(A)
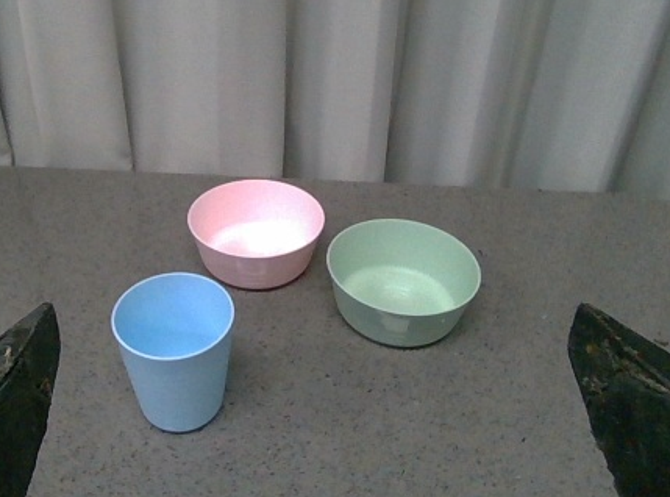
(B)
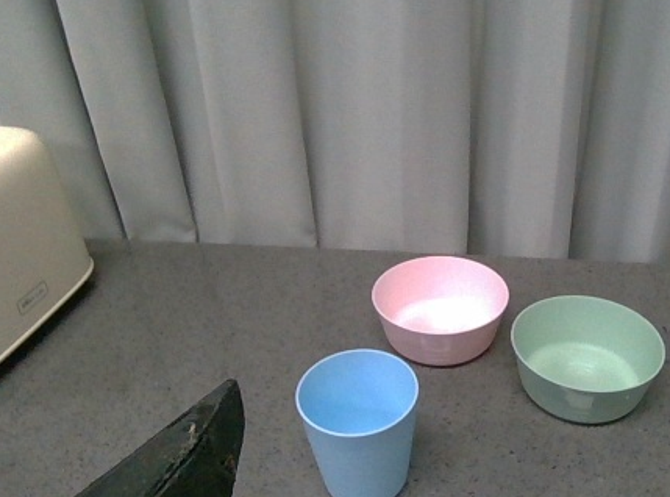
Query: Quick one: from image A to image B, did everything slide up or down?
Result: down
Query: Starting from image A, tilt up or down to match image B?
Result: up
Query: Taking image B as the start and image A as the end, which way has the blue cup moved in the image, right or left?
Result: left
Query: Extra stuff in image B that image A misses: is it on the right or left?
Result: left
